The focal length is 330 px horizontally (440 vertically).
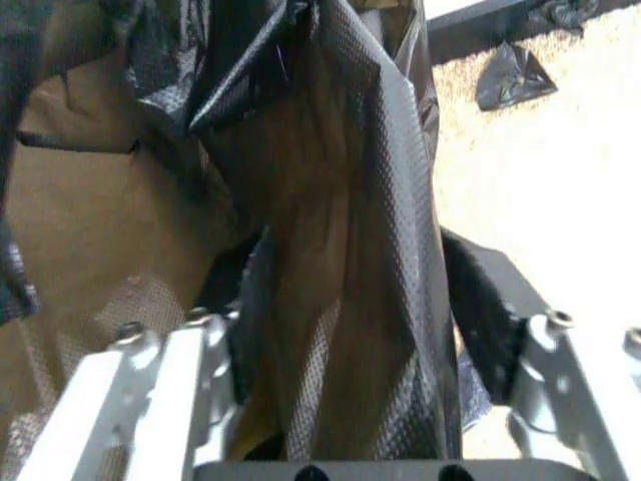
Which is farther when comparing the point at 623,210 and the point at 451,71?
the point at 451,71

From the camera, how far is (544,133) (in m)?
0.306

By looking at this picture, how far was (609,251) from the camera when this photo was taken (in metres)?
0.271

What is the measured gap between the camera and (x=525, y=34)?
0.320 metres

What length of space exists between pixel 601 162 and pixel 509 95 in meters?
0.091

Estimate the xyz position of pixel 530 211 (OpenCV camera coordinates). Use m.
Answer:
(0.201, -0.021, 0.301)

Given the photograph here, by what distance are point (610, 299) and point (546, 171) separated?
9.6 centimetres

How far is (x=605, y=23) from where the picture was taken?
0.298 metres

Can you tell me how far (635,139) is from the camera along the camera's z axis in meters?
0.276

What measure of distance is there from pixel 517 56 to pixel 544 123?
60 mm

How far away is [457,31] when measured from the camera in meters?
0.323

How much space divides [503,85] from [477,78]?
2.6 cm

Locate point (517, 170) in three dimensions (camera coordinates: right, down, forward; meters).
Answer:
(0.195, -0.051, 0.311)

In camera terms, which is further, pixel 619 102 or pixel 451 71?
pixel 451 71

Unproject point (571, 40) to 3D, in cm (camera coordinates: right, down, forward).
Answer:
(24.5, -14.4, 30.8)

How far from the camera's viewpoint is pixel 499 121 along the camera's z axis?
0.325 m

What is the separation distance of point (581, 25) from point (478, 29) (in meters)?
0.092

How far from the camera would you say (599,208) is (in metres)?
0.279

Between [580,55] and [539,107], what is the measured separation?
0.049 metres

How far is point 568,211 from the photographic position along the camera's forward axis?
0.288 m
